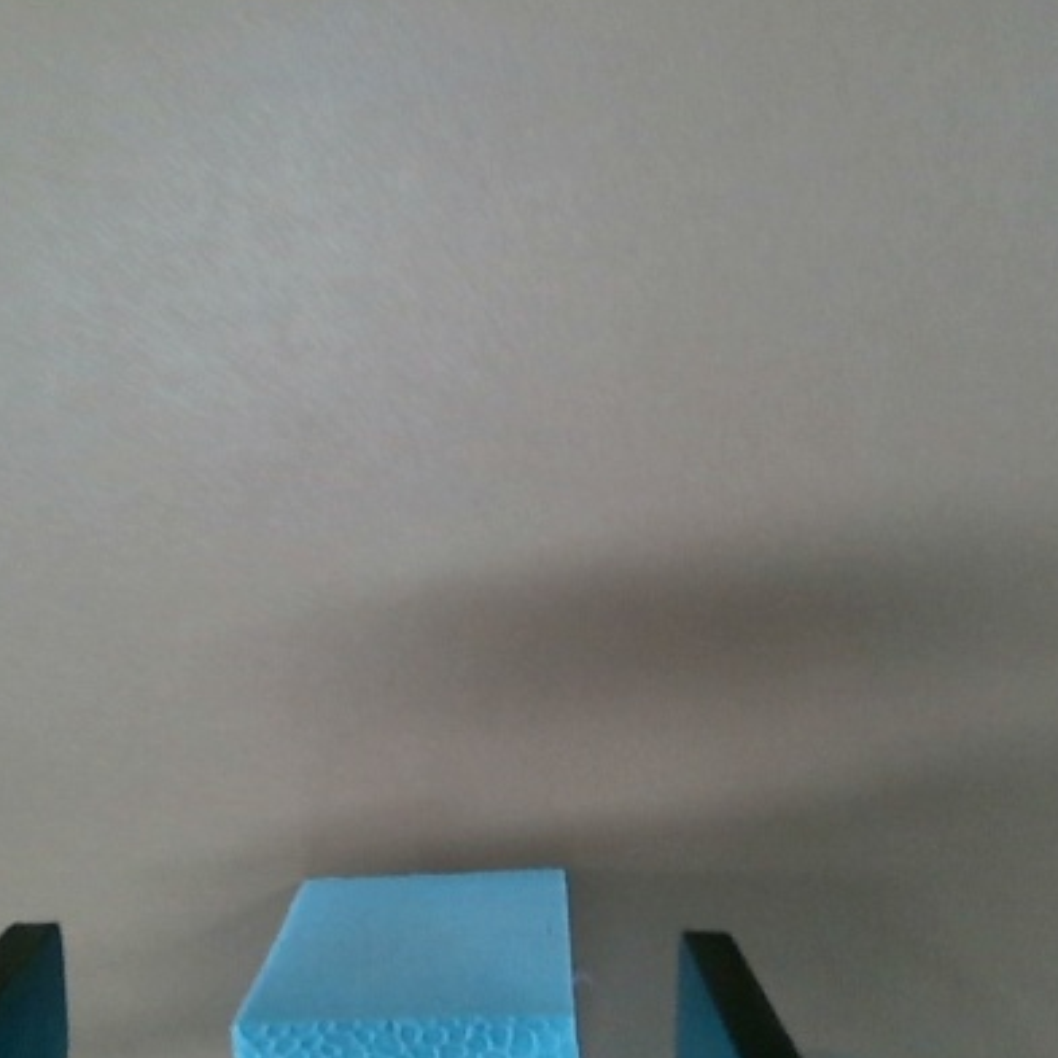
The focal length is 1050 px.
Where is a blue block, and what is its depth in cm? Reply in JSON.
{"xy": [402, 1032], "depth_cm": 17.0}
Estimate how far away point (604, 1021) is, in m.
0.239
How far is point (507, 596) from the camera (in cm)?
22.9
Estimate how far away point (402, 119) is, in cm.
21.8
